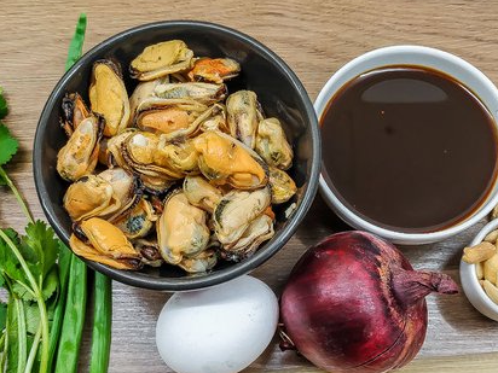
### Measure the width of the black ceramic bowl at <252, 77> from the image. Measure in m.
0.129

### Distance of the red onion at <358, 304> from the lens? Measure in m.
0.504

